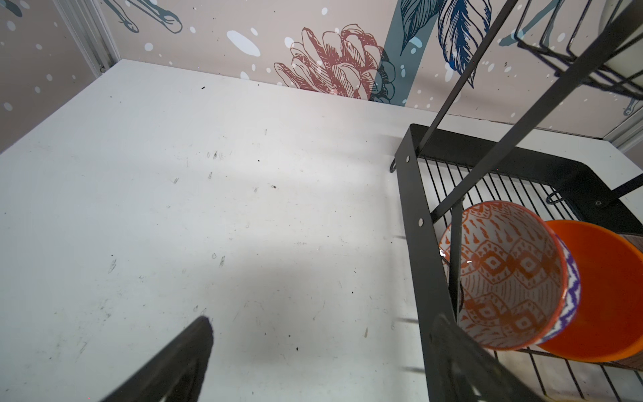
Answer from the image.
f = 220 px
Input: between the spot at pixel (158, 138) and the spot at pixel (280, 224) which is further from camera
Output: the spot at pixel (158, 138)
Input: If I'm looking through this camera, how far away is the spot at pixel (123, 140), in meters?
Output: around 0.312 m
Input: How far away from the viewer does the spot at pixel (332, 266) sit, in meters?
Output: around 0.251 m
